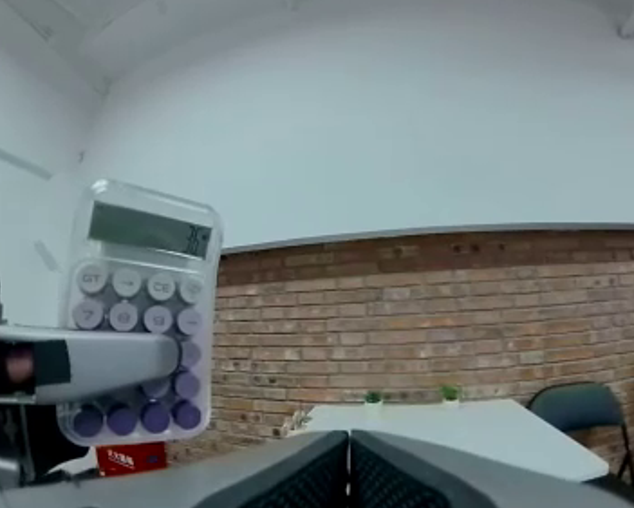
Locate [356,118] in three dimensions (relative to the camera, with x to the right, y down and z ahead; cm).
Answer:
(15.7, -57.7, 111.0)

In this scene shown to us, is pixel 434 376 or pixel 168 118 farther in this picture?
pixel 168 118

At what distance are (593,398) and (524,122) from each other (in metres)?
1.15

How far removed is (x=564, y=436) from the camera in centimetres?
42.9

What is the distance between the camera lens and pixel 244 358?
1151 mm

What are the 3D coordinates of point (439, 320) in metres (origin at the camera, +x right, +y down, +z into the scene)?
(0.472, 0.250, 0.956)

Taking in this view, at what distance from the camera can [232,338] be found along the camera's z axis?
3.915 ft

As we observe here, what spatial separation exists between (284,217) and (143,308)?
0.98 meters

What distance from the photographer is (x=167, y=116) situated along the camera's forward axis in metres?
1.48

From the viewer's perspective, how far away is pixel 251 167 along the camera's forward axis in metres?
1.20

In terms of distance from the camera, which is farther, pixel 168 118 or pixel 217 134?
pixel 168 118

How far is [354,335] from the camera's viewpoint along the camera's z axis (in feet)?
3.41

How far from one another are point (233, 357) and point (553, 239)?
4.882 feet

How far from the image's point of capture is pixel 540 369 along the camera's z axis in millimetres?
785

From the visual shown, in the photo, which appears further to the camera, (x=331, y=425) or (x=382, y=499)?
(x=331, y=425)

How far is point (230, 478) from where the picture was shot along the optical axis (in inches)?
2.44

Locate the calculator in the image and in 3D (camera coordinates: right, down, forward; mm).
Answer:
(141, 317), at (-88, 29, 124)

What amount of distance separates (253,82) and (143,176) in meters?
0.77
